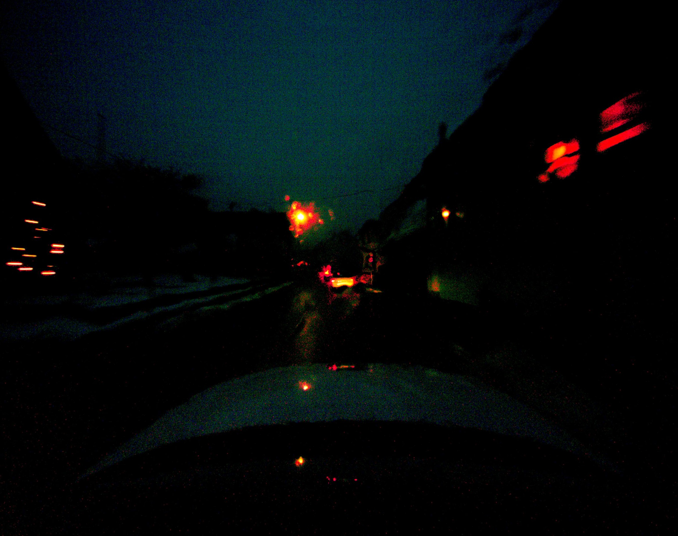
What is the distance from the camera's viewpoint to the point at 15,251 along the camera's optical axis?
9779 mm

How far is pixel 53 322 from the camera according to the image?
6.57 meters

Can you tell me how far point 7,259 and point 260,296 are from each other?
10857 millimetres

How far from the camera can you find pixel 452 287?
40.4 feet

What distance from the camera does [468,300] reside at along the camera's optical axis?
428 inches

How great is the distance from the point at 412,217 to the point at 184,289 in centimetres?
1674

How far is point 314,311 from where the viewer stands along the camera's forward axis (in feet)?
29.6

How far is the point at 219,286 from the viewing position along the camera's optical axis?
1453 centimetres

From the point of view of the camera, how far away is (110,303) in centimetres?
742

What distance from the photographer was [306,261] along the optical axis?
2912 inches

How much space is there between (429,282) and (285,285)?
13.4m

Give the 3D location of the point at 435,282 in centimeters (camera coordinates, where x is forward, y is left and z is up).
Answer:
(1384, -500, -86)

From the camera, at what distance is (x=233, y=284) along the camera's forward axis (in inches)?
615

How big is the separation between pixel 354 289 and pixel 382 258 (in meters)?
7.49

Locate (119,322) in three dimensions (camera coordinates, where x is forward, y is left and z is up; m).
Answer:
(7.12, 6.29, -1.54)

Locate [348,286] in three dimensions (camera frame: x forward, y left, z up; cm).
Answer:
(1727, -28, -138)

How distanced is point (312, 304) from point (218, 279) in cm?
1383
